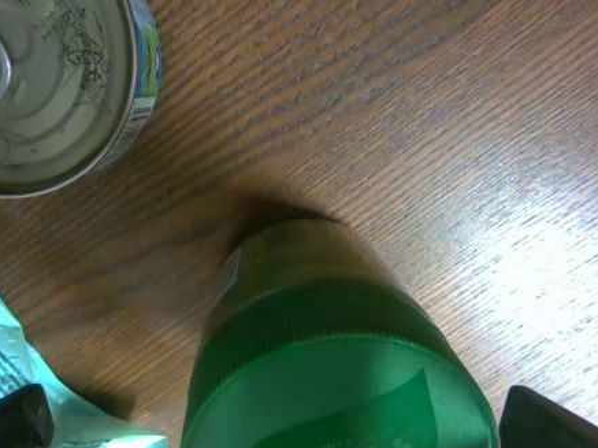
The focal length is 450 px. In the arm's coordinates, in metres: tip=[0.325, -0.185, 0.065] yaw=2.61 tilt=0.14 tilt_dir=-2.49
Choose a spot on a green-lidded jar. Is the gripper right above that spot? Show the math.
Green-lidded jar: pixel (338, 406)
Spot straight below the gripper: (276, 408)
Gap right in the picture ≈ 0.011 m
Gap up in the picture ≈ 0.007 m
Picture right, in the arm's axes = (cos(yaw), sin(yaw)) = (cos(2.61), sin(2.61)) = (-0.862, 0.507)
Picture up, in the arm's axes = (-sin(yaw), cos(yaw)) = (-0.507, -0.862)
Move = gap right · picture right + gap up · picture up = 0.011 · (-0.862, 0.507) + 0.007 · (-0.507, -0.862) = (-0.013, 0.000) m
Goal = tip + move = (0.325, -0.185) + (-0.013, 0.000) = (0.312, -0.185) m
Length of the move = √((-0.013)² + 0.000²) = 0.013 m
Lined up (within 0.02 m)? 0.013 < 0.02, so yes
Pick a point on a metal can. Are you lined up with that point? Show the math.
Metal can: pixel (3, 88)
Spot straight below the gripper: (276, 408)
Gap right in the picture ≈ -0.070 m
Gap up in the picture ≈ 0.066 m
Picture right, in the arm's axes = (cos(yaw), sin(yaw)) = (cos(2.61), sin(2.61)) = (-0.862, 0.507)
Picture up, in the arm's axes = (-sin(yaw), cos(yaw)) = (-0.507, -0.862)
Move = gap right · picture right + gap up · picture up = -0.070 · (-0.862, 0.507) + 0.066 · (-0.507, -0.862) = (0.027, -0.092) m
Goal = tip + move = (0.325, -0.185) + (0.027, -0.092) = (0.352, -0.277) m
Length of the move = √(0.027² + (-0.092)²) = 0.096 m
Lined up (within 0.02 m)? 0.096 ≥ 0.02, so no
